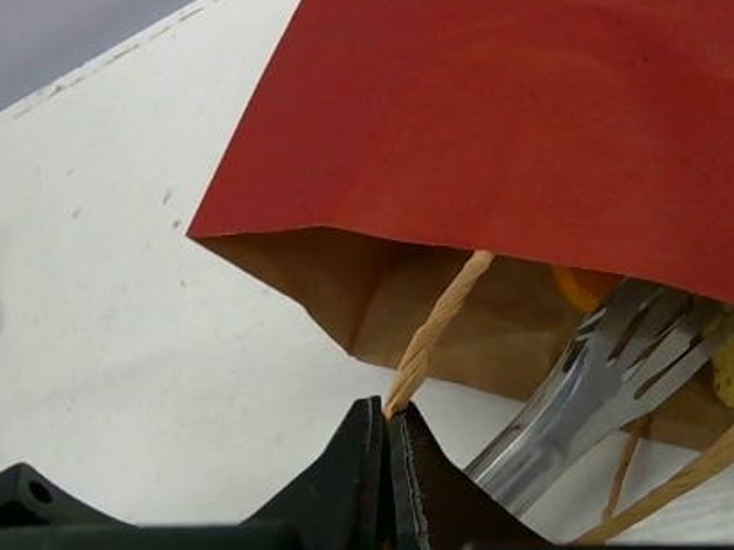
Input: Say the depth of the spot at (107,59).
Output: 23.2 inches
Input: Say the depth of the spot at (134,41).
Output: 22.8 inches
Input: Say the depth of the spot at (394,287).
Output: 13.2 inches
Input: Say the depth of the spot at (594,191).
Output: 6.0 inches
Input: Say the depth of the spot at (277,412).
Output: 14.2 inches
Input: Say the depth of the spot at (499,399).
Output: 11.9 inches
